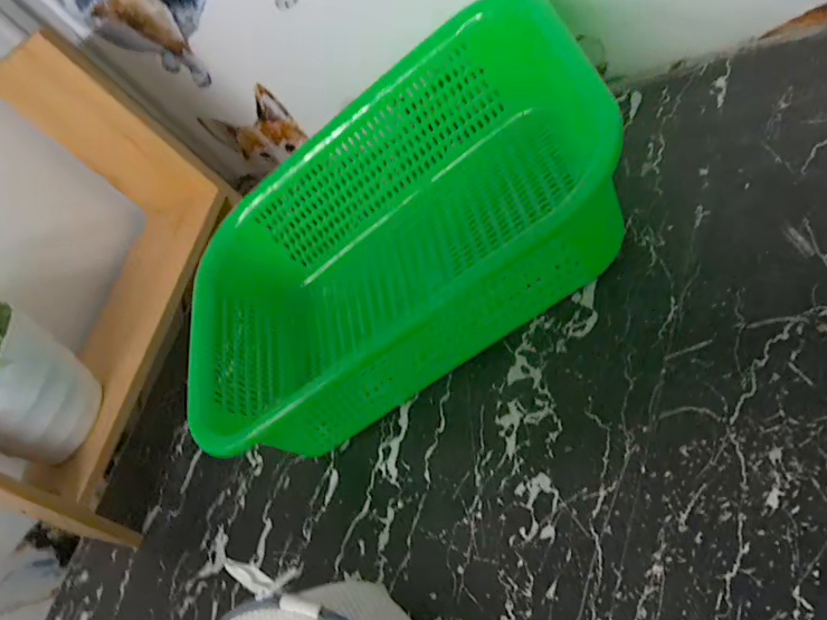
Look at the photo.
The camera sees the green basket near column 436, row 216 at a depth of 67.5 centimetres.
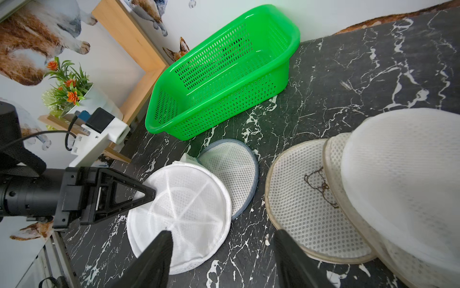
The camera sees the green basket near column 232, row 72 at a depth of 50.0 centimetres.
